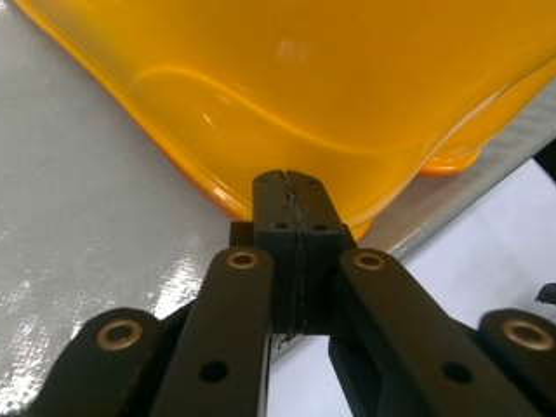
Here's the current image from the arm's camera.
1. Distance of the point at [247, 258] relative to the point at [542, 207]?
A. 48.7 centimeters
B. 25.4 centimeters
A
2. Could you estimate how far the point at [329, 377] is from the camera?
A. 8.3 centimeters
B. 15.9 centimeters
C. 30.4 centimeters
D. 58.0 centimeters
C
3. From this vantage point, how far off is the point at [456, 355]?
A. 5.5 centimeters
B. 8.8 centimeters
A
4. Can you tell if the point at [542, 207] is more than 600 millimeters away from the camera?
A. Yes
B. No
B
